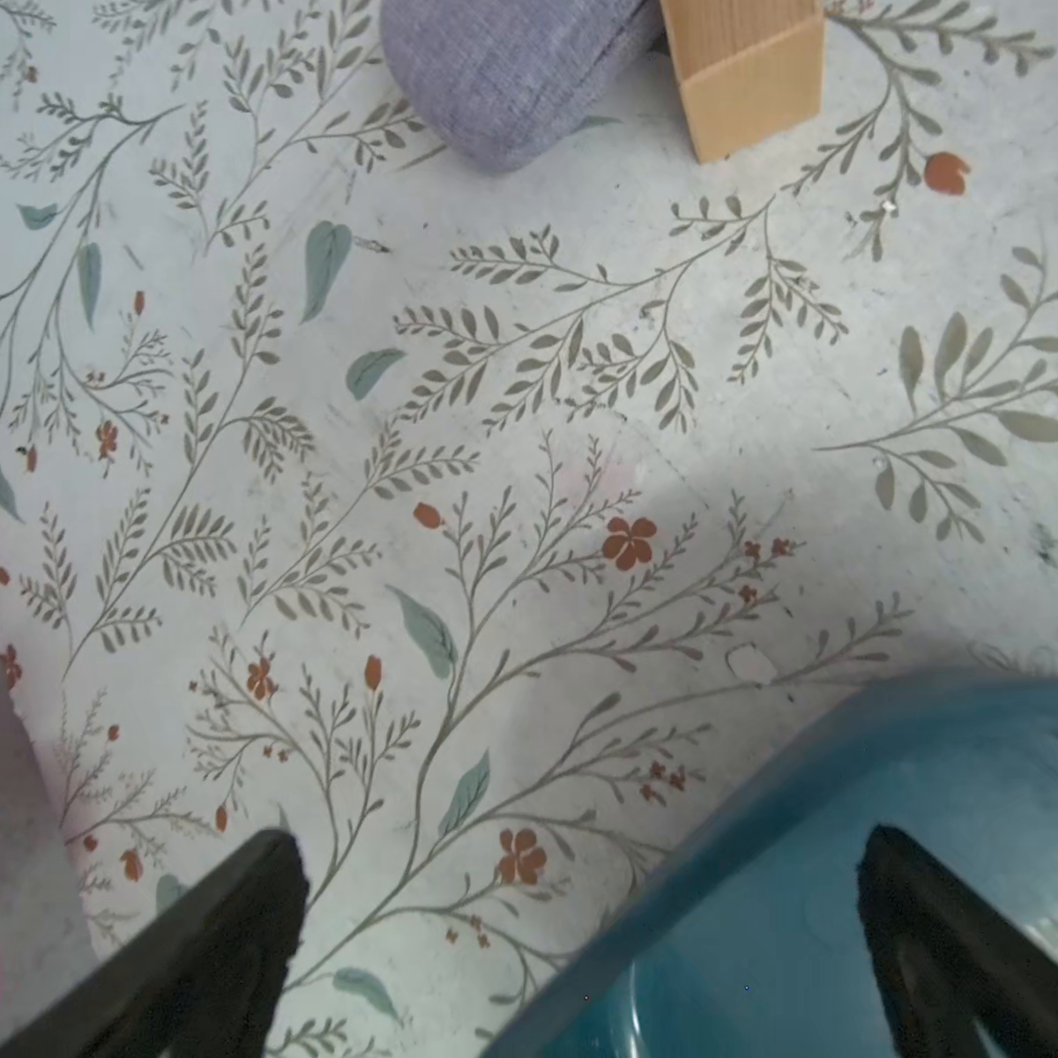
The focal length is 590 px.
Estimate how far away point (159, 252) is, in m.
0.217
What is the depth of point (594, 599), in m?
0.158
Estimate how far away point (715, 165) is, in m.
0.146
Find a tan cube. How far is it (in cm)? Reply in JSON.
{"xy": [743, 46], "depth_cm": 11.4}
